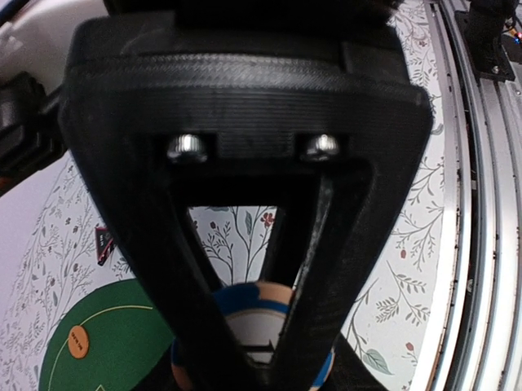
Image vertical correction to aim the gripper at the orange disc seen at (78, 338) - down
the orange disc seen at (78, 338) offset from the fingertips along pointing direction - 11.9 cm
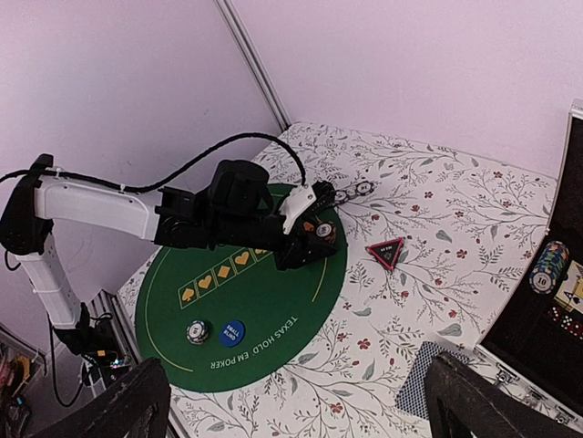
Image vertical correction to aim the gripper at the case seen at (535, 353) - down
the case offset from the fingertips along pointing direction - 11.2 cm
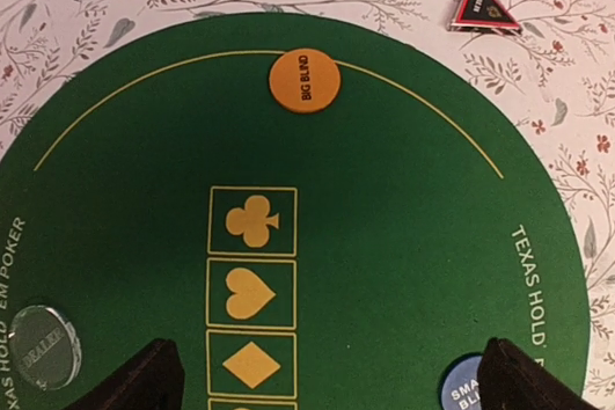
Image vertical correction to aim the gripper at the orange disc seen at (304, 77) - up
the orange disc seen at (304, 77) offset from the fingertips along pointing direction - 20.3 cm
